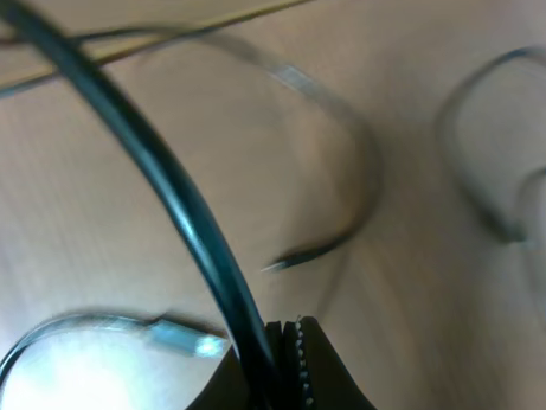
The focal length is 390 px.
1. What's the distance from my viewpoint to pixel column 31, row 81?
~24.1cm
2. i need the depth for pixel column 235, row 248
~24.0cm
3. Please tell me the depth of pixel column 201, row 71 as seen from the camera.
~26.2cm
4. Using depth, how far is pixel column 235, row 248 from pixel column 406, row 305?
~11.9cm
